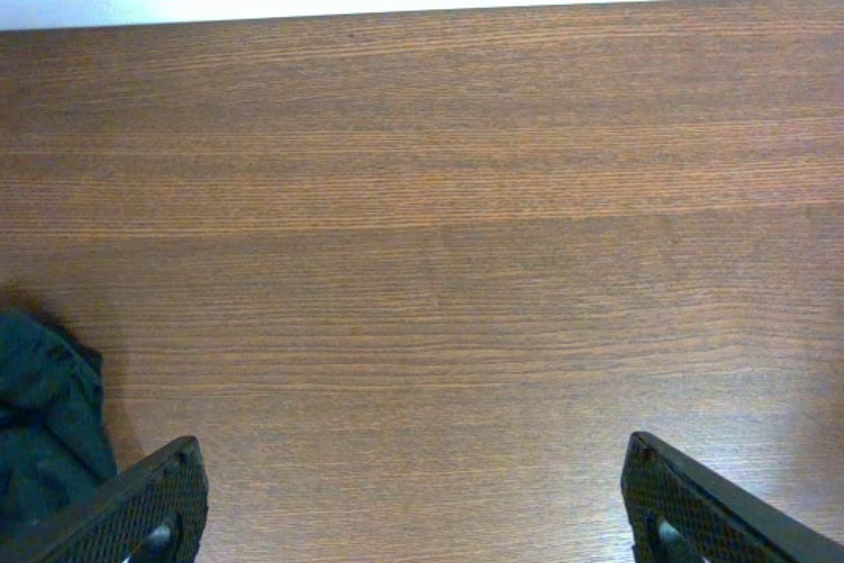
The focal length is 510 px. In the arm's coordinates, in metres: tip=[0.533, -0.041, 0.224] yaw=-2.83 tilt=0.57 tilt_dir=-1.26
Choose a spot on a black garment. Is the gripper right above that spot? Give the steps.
Black garment: at (16, 459)
Where the gripper would land: (417, 376)
Gap right in the image ≈ -0.233 m
Gap up in the image ≈ -0.048 m
Image right, in the arm's axes = (cos(yaw), sin(yaw)) = (cos(-2.83), sin(-2.83)) = (-0.952, -0.307)
Image up, in the arm's axes = (-sin(yaw), cos(yaw)) = (0.307, -0.952)
Move = gap right × image right + gap up × image up = -0.233 × (-0.952, -0.307) + (-0.048) × (0.307, -0.952) = (0.207, 0.117) m
Goal = tip + move = (0.533, -0.041) + (0.207, 0.117) = (0.740, 0.076) m
Distance to move = √(0.207² + 0.117²) = 0.238 m
Lined up (within 0.02 m)? 0.238 ≥ 0.02, so no
